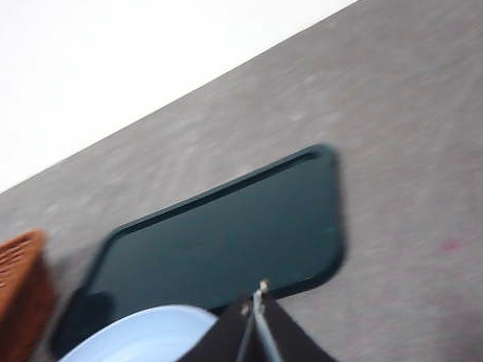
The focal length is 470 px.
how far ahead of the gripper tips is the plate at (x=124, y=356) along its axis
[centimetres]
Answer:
Approximately 16.6 cm.
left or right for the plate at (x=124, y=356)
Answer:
Left.
